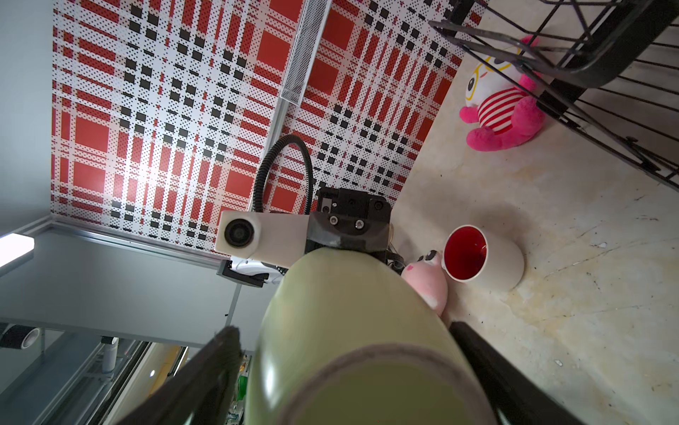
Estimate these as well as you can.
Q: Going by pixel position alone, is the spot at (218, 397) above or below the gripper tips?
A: Below.
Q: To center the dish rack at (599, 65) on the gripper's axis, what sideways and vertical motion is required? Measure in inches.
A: 5.0 in to the right / 3.7 in up.
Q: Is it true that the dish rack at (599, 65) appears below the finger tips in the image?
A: No.
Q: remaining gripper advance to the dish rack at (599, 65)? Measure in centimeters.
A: 7.3 cm.
